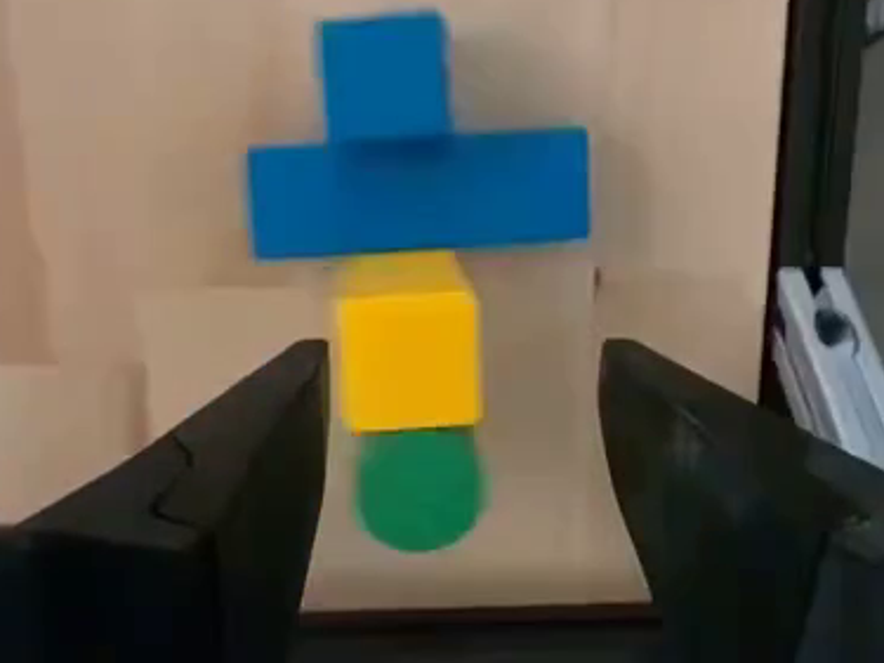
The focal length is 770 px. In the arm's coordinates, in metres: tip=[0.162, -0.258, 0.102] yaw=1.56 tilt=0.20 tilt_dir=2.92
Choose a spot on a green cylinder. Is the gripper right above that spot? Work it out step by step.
Green cylinder: pixel (418, 489)
Going straight down, the gripper lands at: (446, 308)
Error right in the image ≈ -0.005 m
Error up in the image ≈ -0.041 m
Image right, in the arm's axes = (cos(yaw), sin(yaw)) = (cos(1.56), sin(1.56)) = (0.011, 1.000)
Image up, in the arm's axes = (-sin(yaw), cos(yaw)) = (-1.000, 0.011)
Move = error right × image right + error up × image up = -0.005 × (0.011, 1.000) + (-0.041) × (-1.000, 0.011) = (0.041, -0.005) m
New position = tip + move = (0.162, -0.258) + (0.041, -0.005) = (0.203, -0.263) m
Distance to move = √(0.041² + (-0.005)²) = 0.041 m
Lined up (within 0.02 m)? 0.041 ≥ 0.02, so no
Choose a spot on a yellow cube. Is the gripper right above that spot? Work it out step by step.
Yellow cube: pixel (408, 355)
Going straight down, the gripper lands at: (446, 308)
Error right in the image ≈ -0.007 m
Error up in the image ≈ -0.010 m
Image right, in the arm's axes = (cos(yaw), sin(yaw)) = (cos(1.56), sin(1.56)) = (0.011, 1.000)
Image up, in the arm's axes = (-sin(yaw), cos(yaw)) = (-1.000, 0.011)
Move = error right × image right + error up × image up = -0.007 × (0.011, 1.000) + (-0.010) × (-1.000, 0.011) = (0.010, -0.007) m
New position = tip + move = (0.162, -0.258) + (0.010, -0.007) = (0.172, -0.265) m
Distance to move = √(0.010² + (-0.007)²) = 0.012 m
Lined up (within 0.02 m)? 0.012 < 0.02, so yes
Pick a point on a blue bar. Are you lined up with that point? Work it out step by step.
Blue bar: pixel (418, 189)
Going straight down, the gripper lands at: (446, 308)
Error right in the image ≈ -0.002 m
Error up in the image ≈ 0.019 m
Image right, in the arm's axes = (cos(yaw), sin(yaw)) = (cos(1.56), sin(1.56)) = (0.011, 1.000)
Image up, in the arm's axes = (-sin(yaw), cos(yaw)) = (-1.000, 0.011)
Move = error right × image right + error up × image up = -0.002 × (0.011, 1.000) + 0.019 × (-1.000, 0.011) = (-0.019, -0.002) m
New position = tip + move = (0.162, -0.258) + (-0.019, -0.002) = (0.143, -0.260) m
Distance to move = √((-0.019)² + (-0.002)²) = 0.019 m
Lined up (within 0.02 m)? 0.019 < 0.02, so yes
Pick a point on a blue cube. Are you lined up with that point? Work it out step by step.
Blue cube: pixel (380, 69)
Going straight down, the gripper lands at: (446, 308)
Error right in the image ≈ -0.013 m
Error up in the image ≈ 0.049 m
Image right, in the arm's axes = (cos(yaw), sin(yaw)) = (cos(1.56), sin(1.56)) = (0.011, 1.000)
Image up, in the arm's axes = (-sin(yaw), cos(yaw)) = (-1.000, 0.011)
Move = error right × image right + error up × image up = -0.013 × (0.011, 1.000) + 0.049 × (-1.000, 0.011) = (-0.049, -0.012) m
New position = tip + move = (0.162, -0.258) + (-0.049, -0.012) = (0.113, -0.270) m
Distance to move = √((-0.049)² + (-0.012)²) = 0.050 m
Lined up (within 0.02 m)? 0.050 ≥ 0.02, so no
